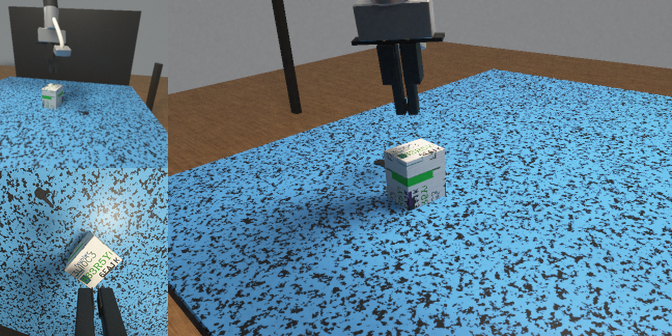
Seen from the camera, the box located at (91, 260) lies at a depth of 15 centimeters.
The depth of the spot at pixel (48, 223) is 21 centimeters.
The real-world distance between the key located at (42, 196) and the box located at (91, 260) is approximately 17 centimeters.
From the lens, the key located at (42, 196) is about 19 centimeters away.
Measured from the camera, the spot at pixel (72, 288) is 27 centimeters away.
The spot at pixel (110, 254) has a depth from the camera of 15 centimeters.
